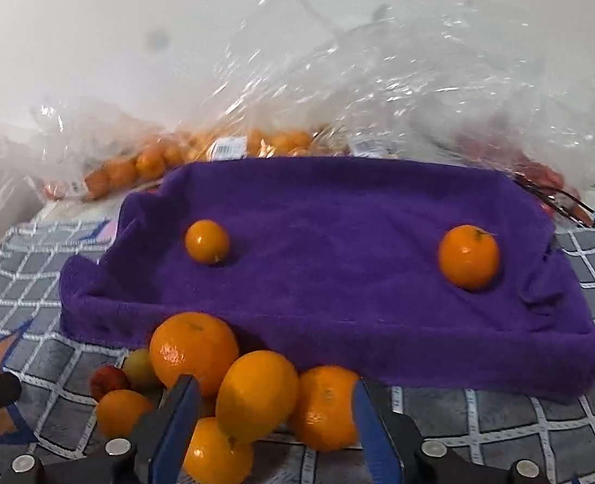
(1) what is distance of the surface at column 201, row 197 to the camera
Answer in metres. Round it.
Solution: 0.32 m.
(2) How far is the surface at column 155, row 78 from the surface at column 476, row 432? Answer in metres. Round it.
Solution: 0.55 m.
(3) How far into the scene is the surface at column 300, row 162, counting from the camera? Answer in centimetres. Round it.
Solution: 32 cm.
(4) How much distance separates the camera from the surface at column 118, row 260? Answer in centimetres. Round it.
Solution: 22 cm.
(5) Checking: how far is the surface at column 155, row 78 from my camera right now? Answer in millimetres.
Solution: 431 mm.
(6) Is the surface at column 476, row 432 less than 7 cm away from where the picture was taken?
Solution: No.
